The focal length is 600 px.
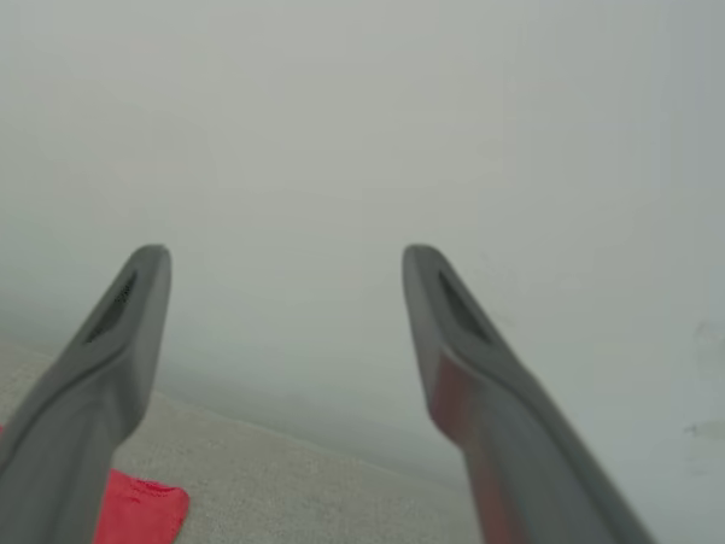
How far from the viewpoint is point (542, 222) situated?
0.467m

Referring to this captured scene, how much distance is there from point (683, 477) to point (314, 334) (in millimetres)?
349

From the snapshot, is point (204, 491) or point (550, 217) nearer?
point (204, 491)

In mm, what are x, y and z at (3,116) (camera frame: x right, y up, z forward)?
(-319, 139, 478)

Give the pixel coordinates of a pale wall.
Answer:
(286,44)

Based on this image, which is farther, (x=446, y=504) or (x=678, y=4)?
(x=446, y=504)

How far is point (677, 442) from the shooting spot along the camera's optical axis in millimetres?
550

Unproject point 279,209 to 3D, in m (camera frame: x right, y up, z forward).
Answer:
(-0.070, 0.054, 0.489)

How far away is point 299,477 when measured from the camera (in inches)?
16.23

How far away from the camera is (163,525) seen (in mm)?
343

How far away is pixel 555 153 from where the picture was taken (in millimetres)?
441

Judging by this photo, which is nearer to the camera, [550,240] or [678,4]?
[678,4]

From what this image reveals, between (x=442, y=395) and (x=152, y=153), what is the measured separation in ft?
1.472

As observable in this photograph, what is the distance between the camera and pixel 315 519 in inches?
15.12

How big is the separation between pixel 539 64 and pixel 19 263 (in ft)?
1.654

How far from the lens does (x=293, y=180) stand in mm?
474

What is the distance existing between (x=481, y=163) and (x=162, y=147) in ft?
0.848

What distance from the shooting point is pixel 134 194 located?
19.65 inches
